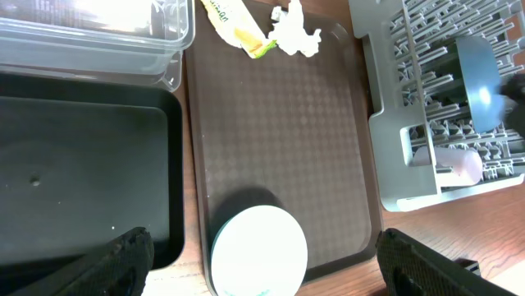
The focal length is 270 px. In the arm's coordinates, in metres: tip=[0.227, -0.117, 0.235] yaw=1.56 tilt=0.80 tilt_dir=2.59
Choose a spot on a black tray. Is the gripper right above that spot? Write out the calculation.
Black tray: pixel (280, 124)
Spot straight below the gripper: (166, 214)
Gap right in the picture ≈ 0.150 m
Gap up in the picture ≈ 0.128 m
Picture right, in the arm's axes = (cos(yaw), sin(yaw)) = (cos(1.56), sin(1.56)) = (0.011, 1.000)
Picture up, in the arm's axes = (-sin(yaw), cos(yaw)) = (-1.000, 0.011)
Move = gap right × picture right + gap up × picture up = 0.150 × (0.011, 1.000) + 0.128 × (-1.000, 0.011) = (-0.126, 0.151) m
New position = tip + move = (0.227, -0.117) + (-0.126, 0.151) = (0.101, 0.034) m
Length of the move = √((-0.126)² + 0.151²) = 0.197 m
Lined up (within 0.02 m)? 0.197 ≥ 0.02, so no
